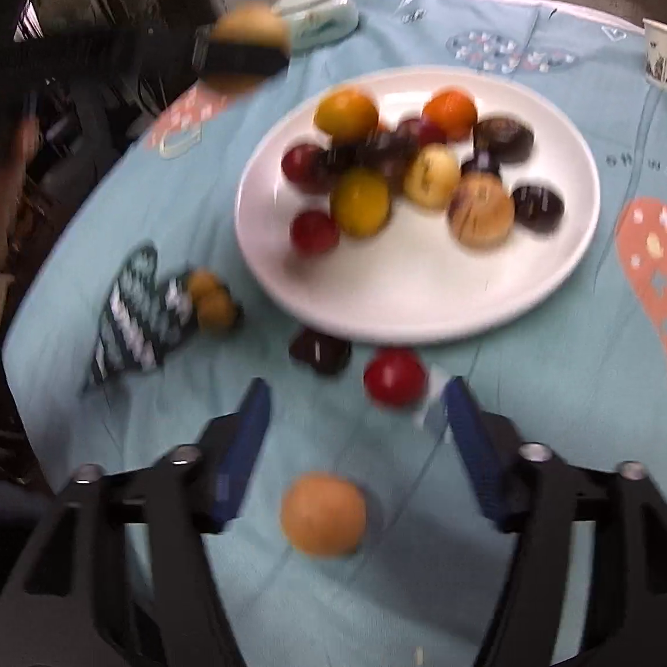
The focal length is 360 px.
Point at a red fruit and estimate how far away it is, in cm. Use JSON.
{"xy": [394, 378], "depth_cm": 16.7}
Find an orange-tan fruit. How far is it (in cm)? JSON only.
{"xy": [323, 515], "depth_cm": 13.7}
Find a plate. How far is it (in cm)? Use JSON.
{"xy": [412, 310], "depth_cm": 19.8}
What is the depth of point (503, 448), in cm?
7.8
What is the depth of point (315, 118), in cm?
20.5
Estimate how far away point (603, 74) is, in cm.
27.6
